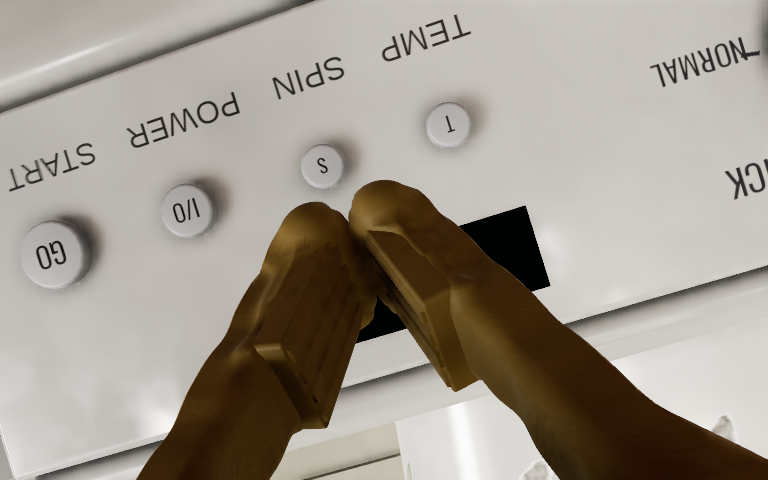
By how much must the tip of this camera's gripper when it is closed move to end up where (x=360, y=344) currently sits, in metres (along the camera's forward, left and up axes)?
(0.086, 0.004, -0.038)

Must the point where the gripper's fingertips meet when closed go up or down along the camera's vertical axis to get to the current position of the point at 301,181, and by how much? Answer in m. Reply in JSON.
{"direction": "up", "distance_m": 0.022}

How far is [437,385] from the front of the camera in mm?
222

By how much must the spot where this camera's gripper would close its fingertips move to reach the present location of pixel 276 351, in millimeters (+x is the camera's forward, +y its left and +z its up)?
(-38, 12, -17)

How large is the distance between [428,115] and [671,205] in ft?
0.30

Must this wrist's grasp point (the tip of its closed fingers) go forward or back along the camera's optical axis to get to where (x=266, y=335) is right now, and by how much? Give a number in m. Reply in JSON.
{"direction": "back", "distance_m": 0.036}

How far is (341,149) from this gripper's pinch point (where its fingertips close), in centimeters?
9.2

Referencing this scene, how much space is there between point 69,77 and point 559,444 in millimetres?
230

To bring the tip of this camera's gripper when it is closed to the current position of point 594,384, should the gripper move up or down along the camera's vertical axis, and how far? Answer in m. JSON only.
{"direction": "down", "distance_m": 0.017}

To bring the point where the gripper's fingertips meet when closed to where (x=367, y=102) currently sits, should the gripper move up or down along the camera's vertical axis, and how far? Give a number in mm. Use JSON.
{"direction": "up", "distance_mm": 51}

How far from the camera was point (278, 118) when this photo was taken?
222mm

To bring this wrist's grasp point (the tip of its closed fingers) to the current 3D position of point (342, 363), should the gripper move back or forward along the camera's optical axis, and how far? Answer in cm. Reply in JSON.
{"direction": "back", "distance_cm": 2.0}

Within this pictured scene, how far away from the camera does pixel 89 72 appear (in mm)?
232

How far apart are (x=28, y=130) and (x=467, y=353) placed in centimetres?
20.9

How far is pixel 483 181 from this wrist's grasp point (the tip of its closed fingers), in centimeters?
9.2

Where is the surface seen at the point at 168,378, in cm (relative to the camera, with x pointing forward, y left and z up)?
(22.9, 8.2, -5.3)

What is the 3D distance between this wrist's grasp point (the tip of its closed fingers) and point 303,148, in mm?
96

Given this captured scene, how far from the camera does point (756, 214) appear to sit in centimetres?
20.7

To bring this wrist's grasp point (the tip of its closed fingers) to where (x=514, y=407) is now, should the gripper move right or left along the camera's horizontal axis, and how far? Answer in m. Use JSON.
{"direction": "right", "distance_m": 0.025}

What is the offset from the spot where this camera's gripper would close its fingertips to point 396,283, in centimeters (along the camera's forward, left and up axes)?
(-3.0, -0.7, -0.7)
